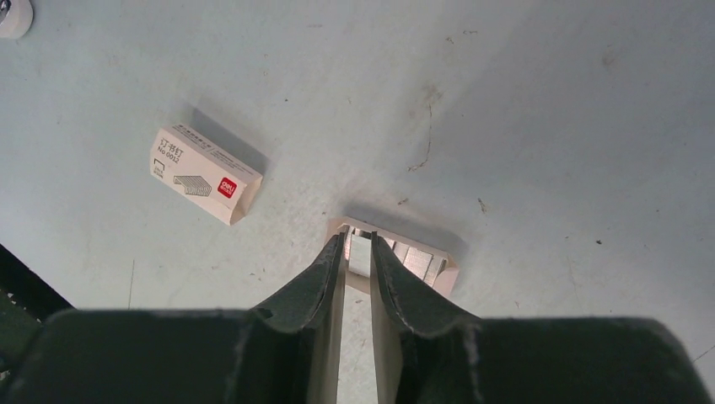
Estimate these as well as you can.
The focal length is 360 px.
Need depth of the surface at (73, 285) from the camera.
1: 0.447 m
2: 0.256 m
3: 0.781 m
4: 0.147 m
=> 2
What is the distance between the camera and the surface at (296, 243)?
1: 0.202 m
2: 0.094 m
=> 1
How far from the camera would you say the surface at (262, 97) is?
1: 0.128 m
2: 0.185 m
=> 2
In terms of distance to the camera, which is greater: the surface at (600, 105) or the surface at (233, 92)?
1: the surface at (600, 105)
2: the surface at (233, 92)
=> 2
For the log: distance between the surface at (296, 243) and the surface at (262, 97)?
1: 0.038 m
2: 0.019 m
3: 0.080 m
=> 3
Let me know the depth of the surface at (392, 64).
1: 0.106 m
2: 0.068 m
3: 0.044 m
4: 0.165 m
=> 4
